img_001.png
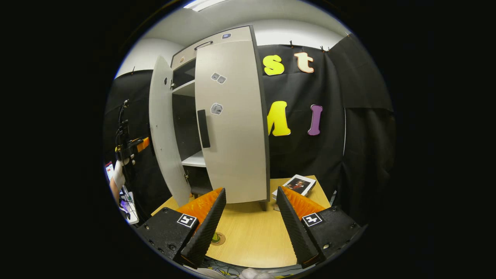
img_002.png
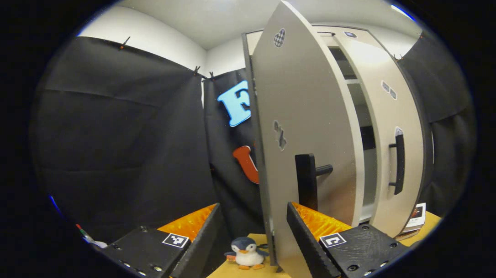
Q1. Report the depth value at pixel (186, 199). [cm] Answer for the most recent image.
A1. roughly 77.8 centimetres

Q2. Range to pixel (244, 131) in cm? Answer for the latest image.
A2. roughly 101.7 centimetres

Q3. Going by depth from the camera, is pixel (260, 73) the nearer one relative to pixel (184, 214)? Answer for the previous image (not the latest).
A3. no

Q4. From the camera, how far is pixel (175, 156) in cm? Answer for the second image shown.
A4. roughly 77.7 centimetres

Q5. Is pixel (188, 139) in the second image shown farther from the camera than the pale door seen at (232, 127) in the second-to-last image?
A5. yes

